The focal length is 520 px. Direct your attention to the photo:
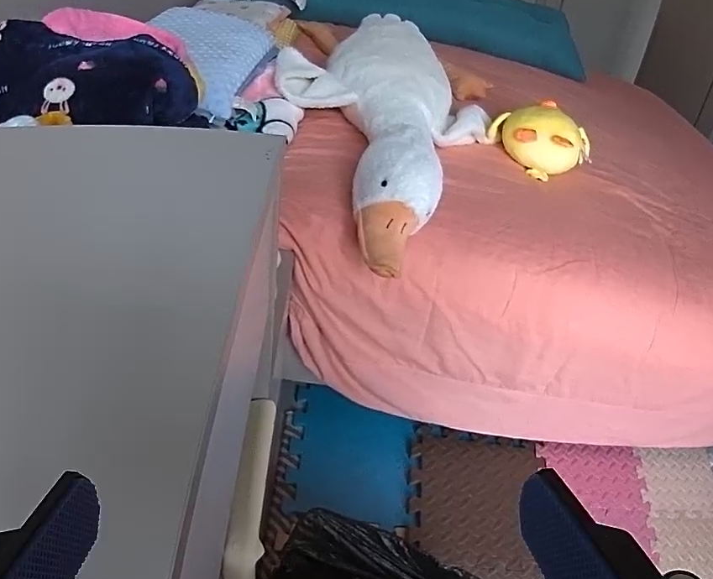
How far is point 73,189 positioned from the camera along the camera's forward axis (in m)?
0.291

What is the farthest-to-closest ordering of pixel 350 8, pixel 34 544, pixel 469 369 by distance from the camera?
pixel 350 8
pixel 469 369
pixel 34 544

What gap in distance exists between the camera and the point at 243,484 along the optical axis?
0.487 meters

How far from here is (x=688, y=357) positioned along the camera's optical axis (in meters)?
0.878

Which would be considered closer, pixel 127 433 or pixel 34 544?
pixel 34 544

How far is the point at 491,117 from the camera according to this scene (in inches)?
46.76

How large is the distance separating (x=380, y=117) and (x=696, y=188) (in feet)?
3.246

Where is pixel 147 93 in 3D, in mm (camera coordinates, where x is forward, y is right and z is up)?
(514, -226, 224)

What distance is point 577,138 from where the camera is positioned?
101.6 cm

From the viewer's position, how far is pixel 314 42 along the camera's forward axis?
4.805 feet

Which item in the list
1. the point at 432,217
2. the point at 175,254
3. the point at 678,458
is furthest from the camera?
the point at 678,458

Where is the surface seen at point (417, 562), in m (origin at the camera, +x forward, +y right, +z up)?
(0.662, 0.094, -0.386)

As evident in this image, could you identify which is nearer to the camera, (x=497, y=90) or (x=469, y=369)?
(x=469, y=369)

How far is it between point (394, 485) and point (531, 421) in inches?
12.38

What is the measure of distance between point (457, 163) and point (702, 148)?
1264 mm

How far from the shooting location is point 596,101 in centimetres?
161.2

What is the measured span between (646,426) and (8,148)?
1233 millimetres

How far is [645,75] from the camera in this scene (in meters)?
2.863

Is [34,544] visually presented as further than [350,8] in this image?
No

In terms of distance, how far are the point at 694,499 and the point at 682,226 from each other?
66.9cm

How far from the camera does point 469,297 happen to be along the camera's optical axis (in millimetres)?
824

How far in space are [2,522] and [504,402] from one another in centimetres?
94.2

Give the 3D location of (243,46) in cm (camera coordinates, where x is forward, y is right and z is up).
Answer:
(92.8, -21.2, 48.6)
